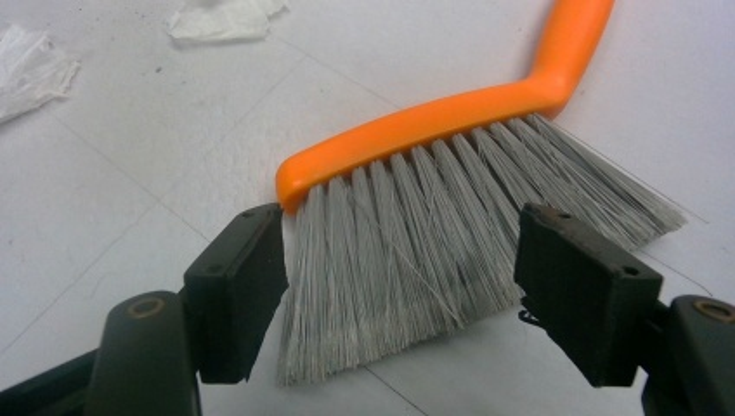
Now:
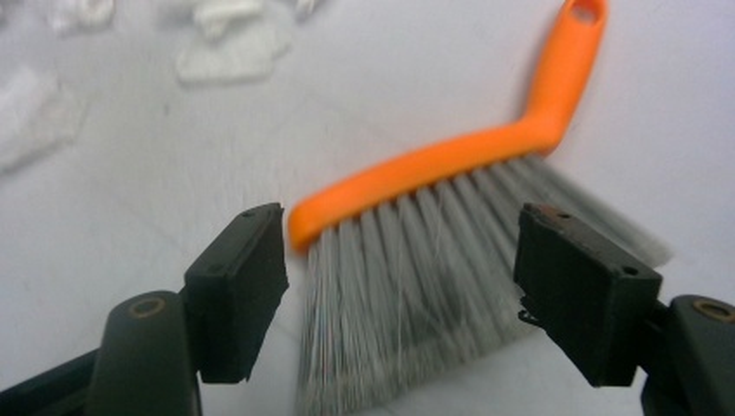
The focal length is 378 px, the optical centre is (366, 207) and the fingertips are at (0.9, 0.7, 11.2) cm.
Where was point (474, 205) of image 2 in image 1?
[472, 164]
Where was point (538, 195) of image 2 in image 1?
[543, 153]
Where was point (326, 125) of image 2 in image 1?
[321, 86]
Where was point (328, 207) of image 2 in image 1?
[319, 164]
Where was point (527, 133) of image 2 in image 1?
[533, 92]
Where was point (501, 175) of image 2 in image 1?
[503, 135]
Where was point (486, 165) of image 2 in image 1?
[487, 124]
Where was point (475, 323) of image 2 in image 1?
[471, 284]
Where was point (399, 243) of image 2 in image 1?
[391, 200]
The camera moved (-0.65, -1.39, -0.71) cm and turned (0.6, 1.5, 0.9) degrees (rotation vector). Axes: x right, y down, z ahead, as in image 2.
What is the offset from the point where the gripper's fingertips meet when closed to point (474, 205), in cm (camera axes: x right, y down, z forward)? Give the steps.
In image 1: (472, 164)
Lens distortion: small
Corrected for the turn = (472, 164) rotated by (-0.6, -1.5, -0.9) degrees = (461, 167)
Shift in y = 167 − 205 = -38 px
Pixels from centre = 167 − 207 = -40 px
Depth = (focal length × move down − pixels from centre × move ahead) / shift = (378 × (-1.39) − (-40) × (-0.71)) / (-38) = (-525.42 − 28.4) / (-38) = -553.82 / (-38) = 14.6 cm
Right of the camera = (x − centre x) × depth / focal length = (474 − 366) × 14.6 / 378 = 4.2 cm
Down from the camera = (y − centre y) × depth / focal length = (205 − 207) × 14.6 / 378 = -0.1 cm
Offset = (right, down, depth) − fingertips = (4.2, -0.1, 14.6) − (0.9, 0.7, 11.2) = (3.3, -0.8, 3.4) cm
Between the fingers? no
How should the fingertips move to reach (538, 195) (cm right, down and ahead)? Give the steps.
In image 1: (543, 153)
Lens distortion: small
Corrected for the turn = (543, 153) rotated by (-0.6, -1.5, -0.9) degrees = (530, 155)
Shift in y = 155 − 195 = -40 px
Pixels from centre = 155 − 207 = -52 px
Depth = (focal length × move down − pixels from centre × move ahead) / shift = (378 × (-1.39) − (-52) × (-0.71)) / (-40) = (-525.42 − 36.92) / (-40) = -562.34 / (-40) = 14.1 cm
Right of the camera = (x − centre x) × depth / focal length = (538 − 366) × 14.1 / 378 = 6.4 cm
Down from the camera = (y − centre y) × depth / focal length = (195 − 207) × 14.1 / 378 = -0.4 cm
Offset = (right, down, depth) − fingertips = (6.4, -0.4, 14.1) − (0.9, 0.7, 11.2) = (5.5, -1.1, 2.9) cm
Between the fingers? no
